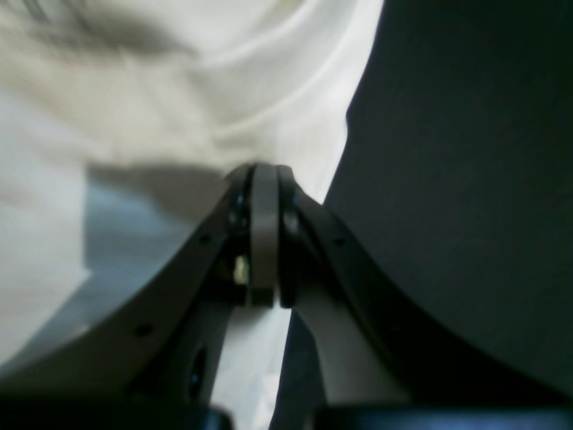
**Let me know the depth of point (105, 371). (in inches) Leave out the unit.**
1.9

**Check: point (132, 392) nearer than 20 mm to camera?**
No

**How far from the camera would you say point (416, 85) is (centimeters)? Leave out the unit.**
13.8

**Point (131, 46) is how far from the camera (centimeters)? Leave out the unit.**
10.8

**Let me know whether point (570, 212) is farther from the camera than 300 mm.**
No

